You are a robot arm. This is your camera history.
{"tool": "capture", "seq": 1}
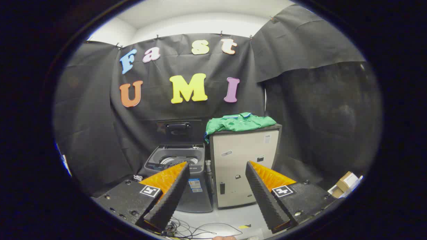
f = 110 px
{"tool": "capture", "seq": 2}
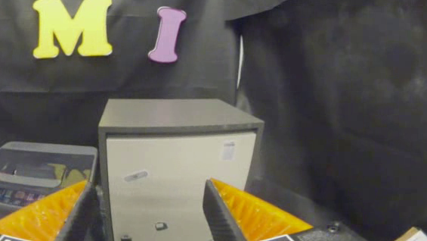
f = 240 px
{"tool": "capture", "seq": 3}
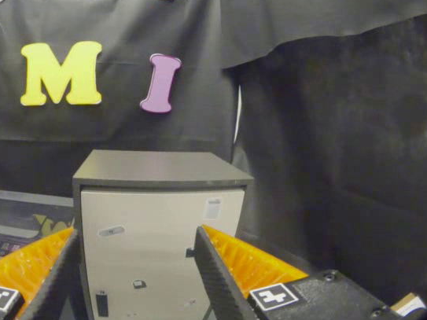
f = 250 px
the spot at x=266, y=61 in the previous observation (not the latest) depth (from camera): 36.9 in
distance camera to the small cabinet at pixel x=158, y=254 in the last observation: 21.9 in
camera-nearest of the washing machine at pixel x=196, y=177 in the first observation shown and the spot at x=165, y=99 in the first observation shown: The washing machine at pixel x=196, y=177 in the first observation shown
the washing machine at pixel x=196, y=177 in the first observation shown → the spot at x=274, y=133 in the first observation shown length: 20.4 in
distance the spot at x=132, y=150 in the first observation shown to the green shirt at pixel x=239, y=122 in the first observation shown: 50.2 in
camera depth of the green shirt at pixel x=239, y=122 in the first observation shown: 22.3 in
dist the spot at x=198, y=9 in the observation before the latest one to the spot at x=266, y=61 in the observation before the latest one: 14.8 in
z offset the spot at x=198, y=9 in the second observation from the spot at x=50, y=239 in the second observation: 33.1 in
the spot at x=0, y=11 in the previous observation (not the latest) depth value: 21.6 in
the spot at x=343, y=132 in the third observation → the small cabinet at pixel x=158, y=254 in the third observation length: 23.0 in
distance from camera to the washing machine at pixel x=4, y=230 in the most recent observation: 20.0 in
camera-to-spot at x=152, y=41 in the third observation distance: 32.9 in
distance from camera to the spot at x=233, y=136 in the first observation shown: 20.2 in
